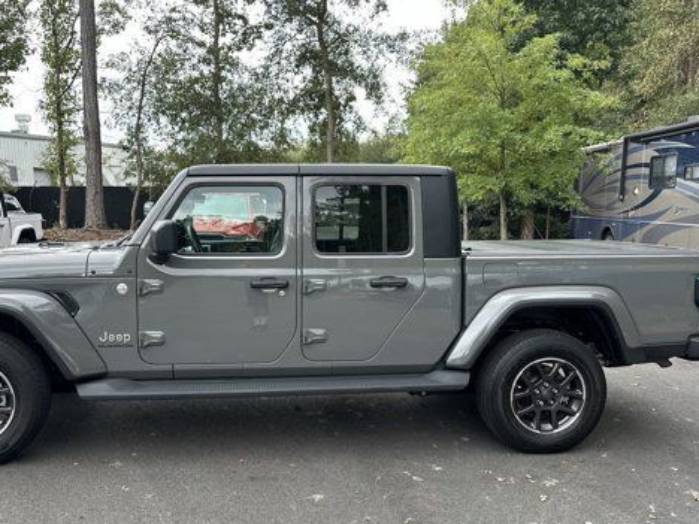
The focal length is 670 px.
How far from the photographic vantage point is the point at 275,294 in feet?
13.8

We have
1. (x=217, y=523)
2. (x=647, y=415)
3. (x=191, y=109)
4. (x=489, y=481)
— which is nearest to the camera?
(x=217, y=523)

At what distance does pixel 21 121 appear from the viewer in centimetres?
3952

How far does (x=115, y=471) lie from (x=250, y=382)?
99 centimetres

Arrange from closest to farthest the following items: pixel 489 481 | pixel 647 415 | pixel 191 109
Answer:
pixel 489 481, pixel 647 415, pixel 191 109

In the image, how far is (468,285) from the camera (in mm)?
4401

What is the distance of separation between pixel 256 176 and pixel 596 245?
2634 millimetres

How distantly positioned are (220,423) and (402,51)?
2095 cm

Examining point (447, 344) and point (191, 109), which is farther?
point (191, 109)

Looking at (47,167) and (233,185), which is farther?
(47,167)

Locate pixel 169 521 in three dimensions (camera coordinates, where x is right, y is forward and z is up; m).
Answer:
(-0.95, 3.40, -1.37)

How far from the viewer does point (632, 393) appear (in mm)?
6012

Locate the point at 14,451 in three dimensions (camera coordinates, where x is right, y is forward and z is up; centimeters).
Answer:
(-208, 398, -118)

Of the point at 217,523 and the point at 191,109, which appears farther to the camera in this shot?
the point at 191,109

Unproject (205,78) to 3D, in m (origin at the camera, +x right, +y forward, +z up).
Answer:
(-4.97, 23.09, 6.29)

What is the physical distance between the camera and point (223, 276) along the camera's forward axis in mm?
4148

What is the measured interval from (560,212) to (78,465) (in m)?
20.5

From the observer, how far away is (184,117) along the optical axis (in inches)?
910

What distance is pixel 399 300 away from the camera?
4340 mm

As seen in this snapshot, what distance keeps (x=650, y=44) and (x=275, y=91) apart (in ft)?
45.9

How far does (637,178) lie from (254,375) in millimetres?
13640

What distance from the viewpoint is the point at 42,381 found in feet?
13.1

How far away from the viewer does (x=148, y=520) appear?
341cm
